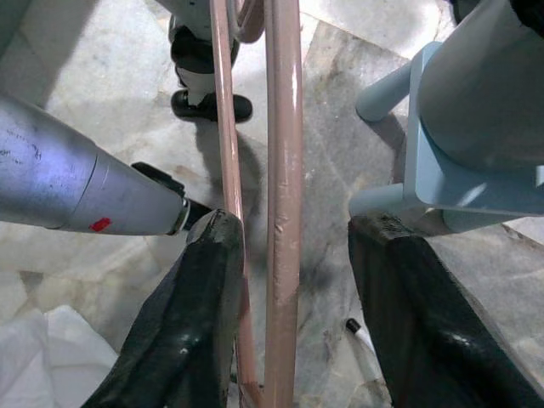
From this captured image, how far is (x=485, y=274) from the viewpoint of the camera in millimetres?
871

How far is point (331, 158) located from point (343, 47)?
0.939 feet

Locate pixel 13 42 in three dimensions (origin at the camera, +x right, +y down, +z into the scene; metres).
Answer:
(-0.608, -0.370, 0.818)

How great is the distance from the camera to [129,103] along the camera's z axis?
0.817m

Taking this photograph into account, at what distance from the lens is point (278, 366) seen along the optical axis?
0.095 meters

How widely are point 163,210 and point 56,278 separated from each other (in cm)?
50.0

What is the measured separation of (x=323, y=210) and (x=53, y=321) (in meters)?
0.640

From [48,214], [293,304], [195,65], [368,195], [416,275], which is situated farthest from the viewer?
[368,195]

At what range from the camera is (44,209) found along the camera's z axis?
26.3cm

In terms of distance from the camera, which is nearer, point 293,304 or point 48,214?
point 293,304

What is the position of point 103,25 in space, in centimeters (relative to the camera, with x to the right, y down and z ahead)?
(-40.5, -42.2, 83.3)

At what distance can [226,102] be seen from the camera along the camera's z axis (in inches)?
8.07

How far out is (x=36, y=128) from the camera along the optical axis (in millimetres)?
244

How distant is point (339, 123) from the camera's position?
0.854 metres

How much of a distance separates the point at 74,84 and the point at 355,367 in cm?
94.2

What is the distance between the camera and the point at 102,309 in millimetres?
769

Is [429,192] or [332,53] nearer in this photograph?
[429,192]

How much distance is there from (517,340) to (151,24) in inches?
47.09

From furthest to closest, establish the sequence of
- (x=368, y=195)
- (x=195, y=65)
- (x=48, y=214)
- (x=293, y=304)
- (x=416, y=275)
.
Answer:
(x=368, y=195), (x=195, y=65), (x=48, y=214), (x=293, y=304), (x=416, y=275)

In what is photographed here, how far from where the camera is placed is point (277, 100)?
9.4 centimetres

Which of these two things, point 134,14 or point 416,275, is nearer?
point 416,275

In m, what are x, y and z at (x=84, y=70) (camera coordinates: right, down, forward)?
(-0.442, -0.306, 0.818)

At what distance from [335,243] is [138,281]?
464mm
